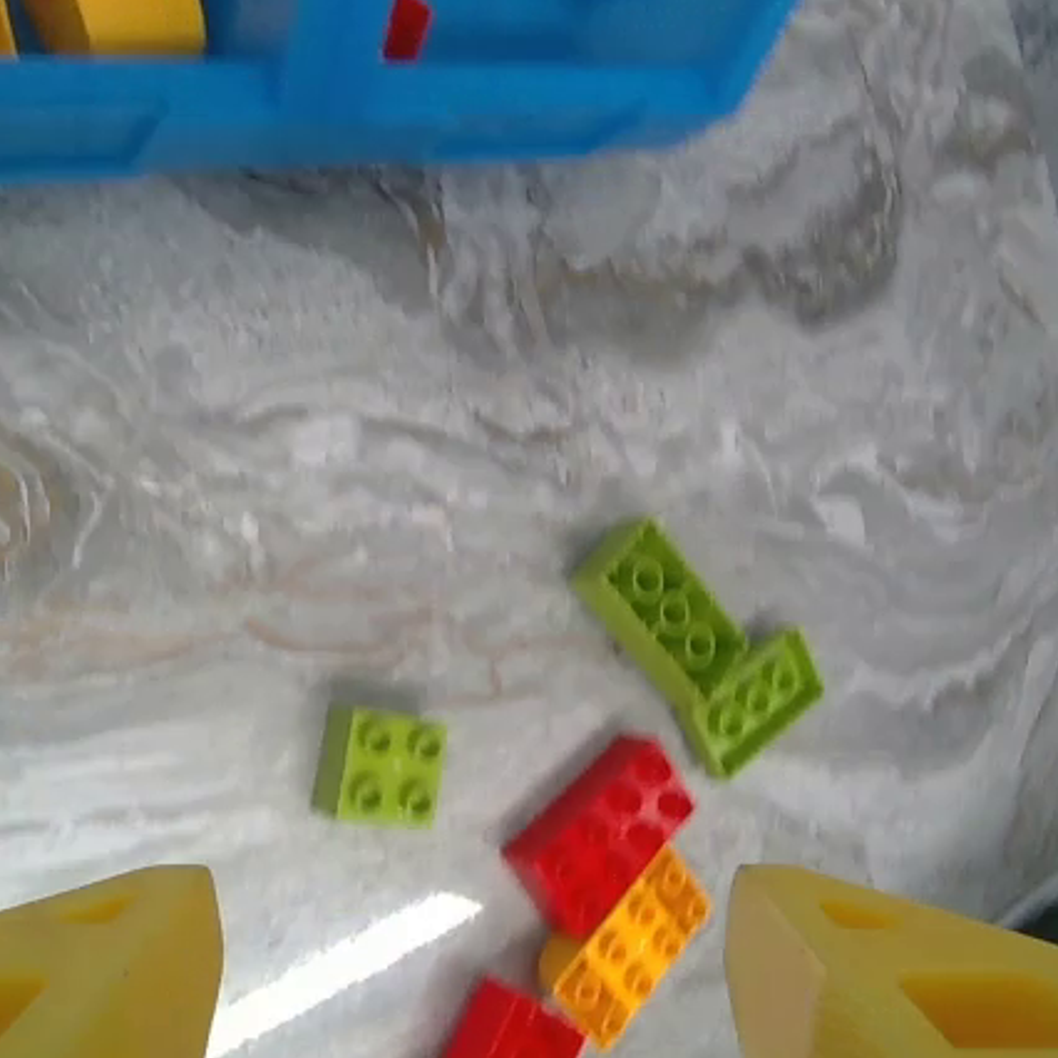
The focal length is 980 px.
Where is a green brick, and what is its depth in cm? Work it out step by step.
Position in the image: (378, 776)
Opposite edges: (325, 759), (437, 778)
Size in pixels = √((437 - 325)² + (778 - 759)²) = 114 px
Real size ≈ 3.4 cm
Distance = focal length · real size / size in pixels = 980 · 3.4 / 114 = 29.2 cm
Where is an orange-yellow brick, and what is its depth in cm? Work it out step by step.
Position in the image: (599, 979)
Opposite edges: (562, 1007), (703, 894)
Size in pixels = √((703 - 562)² + (1007 - 894)²) = 181 px
Real size ≈ 6.2 cm
Distance = focal length · real size / size in pixels = 980 · 6.2 / 181 = 33.6 cm
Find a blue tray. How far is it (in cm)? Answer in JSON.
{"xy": [676, 16], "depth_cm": 31.9}
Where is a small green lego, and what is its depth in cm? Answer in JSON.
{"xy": [776, 681], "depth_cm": 37.0}
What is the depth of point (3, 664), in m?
0.252
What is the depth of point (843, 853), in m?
0.399
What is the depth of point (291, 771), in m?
0.288
